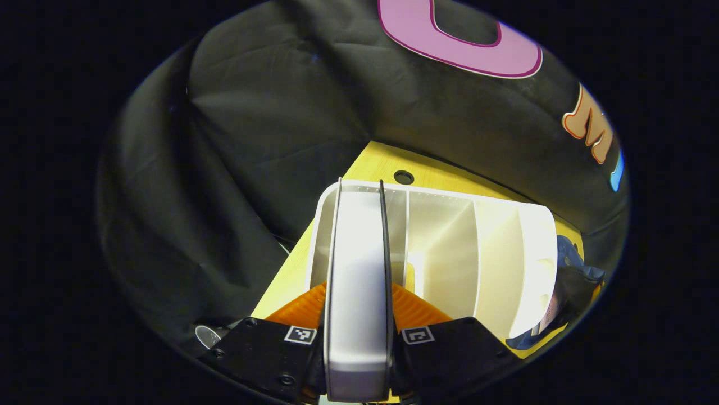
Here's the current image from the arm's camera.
- Camera-to-point at (382, 298) range?
A: 3 cm B: 5 cm C: 9 cm
- C
- Along the viewing direction, how far away is the point at (349, 296)?
A: 16 cm B: 5 cm C: 9 cm D: 27 cm
- C
- What distance is the point at (340, 308) from the camera at?
A: 17 cm B: 4 cm C: 33 cm D: 9 cm
- D
- What's the distance between the point at (382, 298) and the point at (349, 296)? No need to be exact.
- 2 cm.
- Depth to the point at (312, 325), please.
A: 3 cm B: 2 cm C: 4 cm D: 7 cm
- D
- What depth would a depth sensor at the camera report for the point at (301, 306)?
A: 6 cm B: 9 cm C: 4 cm
- B
- Please tell me the depth of the point at (368, 335) as seen from the camera.
A: 7 cm B: 15 cm C: 3 cm D: 2 cm
- A
